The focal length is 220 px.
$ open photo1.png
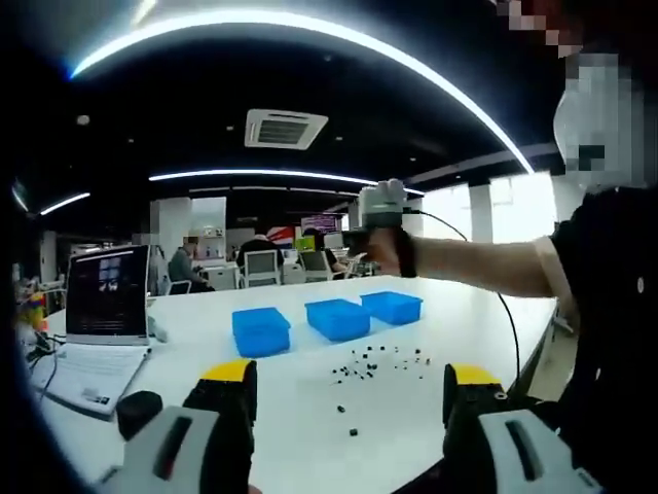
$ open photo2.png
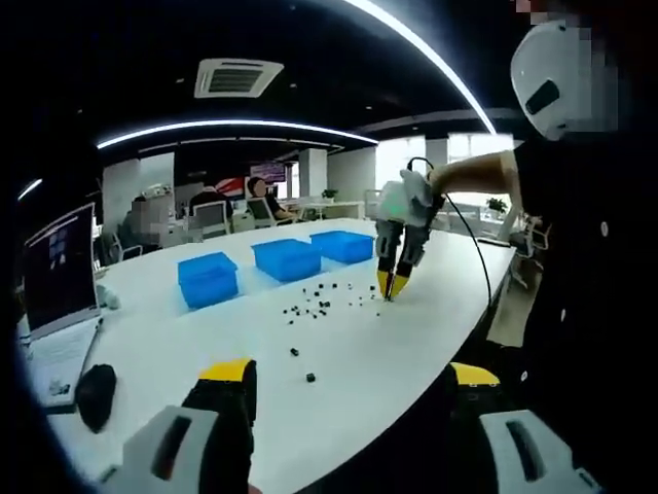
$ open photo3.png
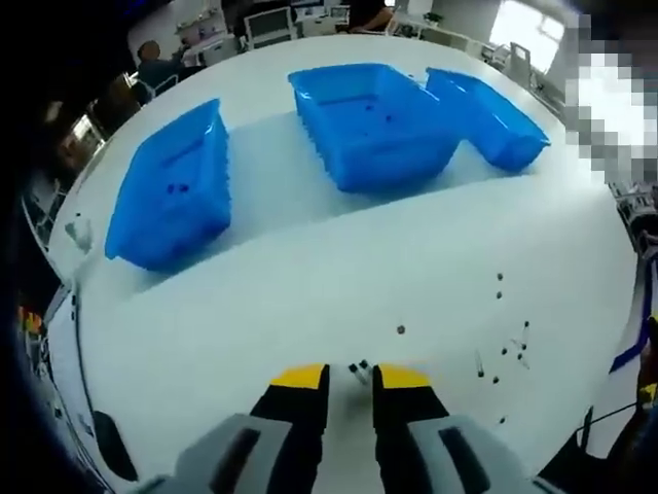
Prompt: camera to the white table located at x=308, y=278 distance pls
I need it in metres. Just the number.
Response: 0.14

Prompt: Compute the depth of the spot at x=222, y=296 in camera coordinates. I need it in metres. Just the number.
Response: 0.14

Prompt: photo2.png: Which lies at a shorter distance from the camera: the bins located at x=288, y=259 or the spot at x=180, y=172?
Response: bins located at x=288, y=259

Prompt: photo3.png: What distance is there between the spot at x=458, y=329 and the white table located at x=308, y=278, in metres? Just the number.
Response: 0.11

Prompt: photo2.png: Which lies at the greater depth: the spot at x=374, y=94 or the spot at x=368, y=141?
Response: spot at x=368, y=141

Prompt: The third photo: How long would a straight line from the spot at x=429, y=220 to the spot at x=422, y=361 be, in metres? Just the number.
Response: 0.10

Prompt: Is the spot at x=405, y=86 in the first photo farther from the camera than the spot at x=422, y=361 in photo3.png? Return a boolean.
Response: True

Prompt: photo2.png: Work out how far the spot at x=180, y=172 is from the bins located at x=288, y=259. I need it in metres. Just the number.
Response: 5.30

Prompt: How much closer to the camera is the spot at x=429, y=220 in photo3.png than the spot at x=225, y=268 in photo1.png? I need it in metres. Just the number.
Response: 2.83

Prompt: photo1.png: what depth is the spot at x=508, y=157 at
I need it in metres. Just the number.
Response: 2.63

